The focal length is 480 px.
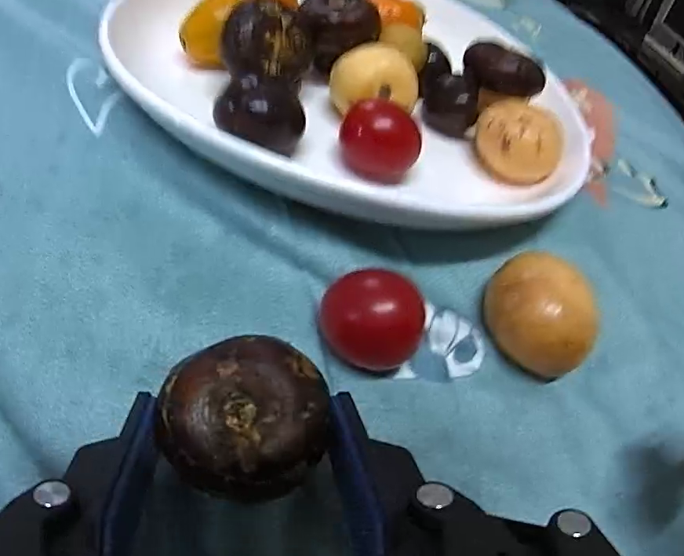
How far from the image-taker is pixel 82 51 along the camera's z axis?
214mm

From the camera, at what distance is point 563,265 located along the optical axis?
16.5 centimetres

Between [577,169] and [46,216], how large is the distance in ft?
0.74

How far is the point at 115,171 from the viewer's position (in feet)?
0.56

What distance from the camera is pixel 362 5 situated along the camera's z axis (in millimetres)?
205

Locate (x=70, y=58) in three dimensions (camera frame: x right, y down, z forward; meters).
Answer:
(-0.139, -0.119, 0.208)

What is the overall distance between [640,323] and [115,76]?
0.25 metres

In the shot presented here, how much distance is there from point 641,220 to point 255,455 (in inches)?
9.98

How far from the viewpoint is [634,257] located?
222 mm

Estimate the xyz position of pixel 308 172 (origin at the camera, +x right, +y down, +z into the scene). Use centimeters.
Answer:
(-1.0, -3.2, 14.3)

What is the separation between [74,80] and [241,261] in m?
0.14

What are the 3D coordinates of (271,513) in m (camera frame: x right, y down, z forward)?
(-0.017, 0.062, 0.116)

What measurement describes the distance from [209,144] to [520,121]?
0.14 m

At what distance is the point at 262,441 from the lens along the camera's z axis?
103 mm

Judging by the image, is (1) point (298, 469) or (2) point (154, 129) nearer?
(1) point (298, 469)

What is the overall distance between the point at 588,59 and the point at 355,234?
35.6cm

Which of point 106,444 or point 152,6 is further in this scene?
point 152,6

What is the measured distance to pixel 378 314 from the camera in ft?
0.45

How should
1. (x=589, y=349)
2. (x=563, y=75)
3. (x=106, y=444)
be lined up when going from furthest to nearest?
(x=563, y=75) > (x=589, y=349) > (x=106, y=444)

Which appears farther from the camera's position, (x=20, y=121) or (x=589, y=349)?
(x=20, y=121)

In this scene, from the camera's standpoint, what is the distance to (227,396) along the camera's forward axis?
4.18 inches

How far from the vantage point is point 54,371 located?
12.0 centimetres

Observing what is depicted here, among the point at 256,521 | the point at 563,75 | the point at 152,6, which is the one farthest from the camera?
the point at 563,75
